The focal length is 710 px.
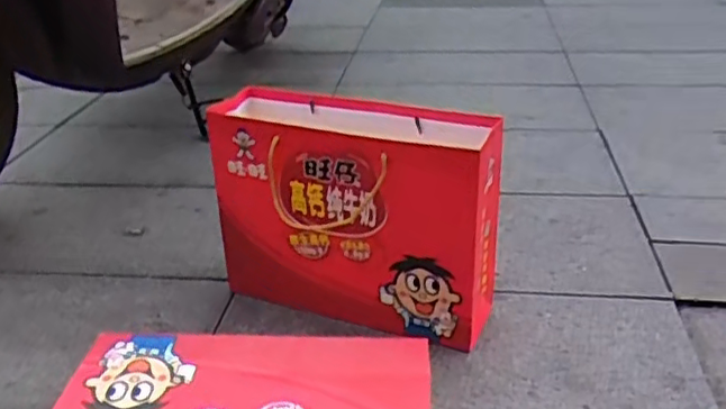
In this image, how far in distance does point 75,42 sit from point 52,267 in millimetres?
370

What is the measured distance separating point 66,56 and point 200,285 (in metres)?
0.472

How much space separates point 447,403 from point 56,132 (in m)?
1.125

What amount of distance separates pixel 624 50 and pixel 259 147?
136.3cm

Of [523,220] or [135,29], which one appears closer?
[523,220]

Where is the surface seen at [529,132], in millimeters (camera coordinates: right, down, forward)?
(337, -146, 1436)

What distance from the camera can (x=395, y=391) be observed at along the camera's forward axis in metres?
0.674

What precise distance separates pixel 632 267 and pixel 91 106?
112.2 centimetres

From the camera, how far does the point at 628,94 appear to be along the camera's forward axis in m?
1.640

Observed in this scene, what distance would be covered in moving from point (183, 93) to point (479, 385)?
938mm

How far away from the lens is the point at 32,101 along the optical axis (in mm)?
1500

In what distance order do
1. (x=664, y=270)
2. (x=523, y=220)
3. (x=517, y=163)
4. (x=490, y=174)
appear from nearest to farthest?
(x=490, y=174) → (x=664, y=270) → (x=523, y=220) → (x=517, y=163)

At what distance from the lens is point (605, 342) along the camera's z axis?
0.875m

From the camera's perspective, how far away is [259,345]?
0.734 m

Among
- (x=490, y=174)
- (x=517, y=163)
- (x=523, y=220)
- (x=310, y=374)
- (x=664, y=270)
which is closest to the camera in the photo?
(x=310, y=374)

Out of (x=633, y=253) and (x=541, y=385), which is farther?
(x=633, y=253)

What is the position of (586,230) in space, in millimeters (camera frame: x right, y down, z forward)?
(344, 41, 1096)

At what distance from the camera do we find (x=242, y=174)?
34.50 inches

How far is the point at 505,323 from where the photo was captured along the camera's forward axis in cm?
90.6

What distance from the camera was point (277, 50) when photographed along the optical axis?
1874 mm

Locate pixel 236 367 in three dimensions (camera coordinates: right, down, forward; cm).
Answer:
(-12.6, 16.3, 71.0)

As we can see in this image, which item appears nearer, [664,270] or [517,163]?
[664,270]

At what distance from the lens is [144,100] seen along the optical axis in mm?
1491
